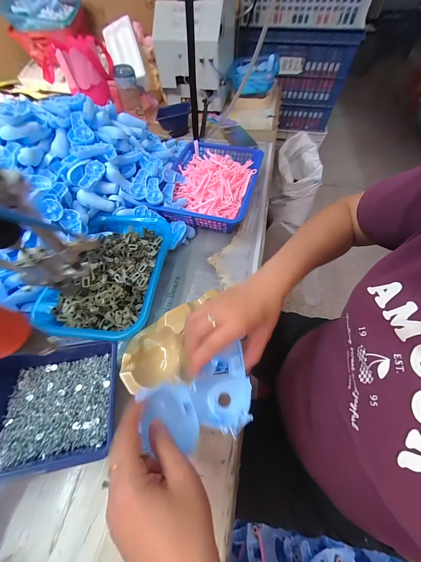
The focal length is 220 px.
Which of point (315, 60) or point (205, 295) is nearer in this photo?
point (205, 295)

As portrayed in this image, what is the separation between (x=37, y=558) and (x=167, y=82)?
118.8 centimetres

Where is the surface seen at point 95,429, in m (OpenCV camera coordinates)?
(-0.152, 0.197, 0.289)

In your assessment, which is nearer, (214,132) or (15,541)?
(15,541)

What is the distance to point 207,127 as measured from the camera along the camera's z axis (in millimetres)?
805

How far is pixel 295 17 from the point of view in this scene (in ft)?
3.358

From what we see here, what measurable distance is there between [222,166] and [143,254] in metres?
0.309

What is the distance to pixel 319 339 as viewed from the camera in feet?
1.101

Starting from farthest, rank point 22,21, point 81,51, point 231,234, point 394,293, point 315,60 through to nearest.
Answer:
point 315,60, point 22,21, point 81,51, point 231,234, point 394,293

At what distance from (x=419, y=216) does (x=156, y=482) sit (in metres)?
0.360

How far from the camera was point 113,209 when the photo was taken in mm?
455

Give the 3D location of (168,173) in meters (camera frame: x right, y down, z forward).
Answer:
(-0.097, -0.250, 0.507)

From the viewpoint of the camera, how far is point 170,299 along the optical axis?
41.4cm

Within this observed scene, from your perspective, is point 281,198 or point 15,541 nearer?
point 15,541

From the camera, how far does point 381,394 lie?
0.178 meters

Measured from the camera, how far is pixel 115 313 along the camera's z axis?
36.1 centimetres

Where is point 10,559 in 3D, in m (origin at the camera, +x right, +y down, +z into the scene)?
(-0.221, 0.308, 0.242)

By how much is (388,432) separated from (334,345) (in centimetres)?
12.8

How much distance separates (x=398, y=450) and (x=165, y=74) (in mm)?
1128

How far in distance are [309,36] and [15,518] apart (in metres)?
1.791

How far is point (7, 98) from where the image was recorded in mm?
909

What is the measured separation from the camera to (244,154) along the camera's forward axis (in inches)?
23.01

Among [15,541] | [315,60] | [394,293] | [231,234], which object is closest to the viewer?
[394,293]
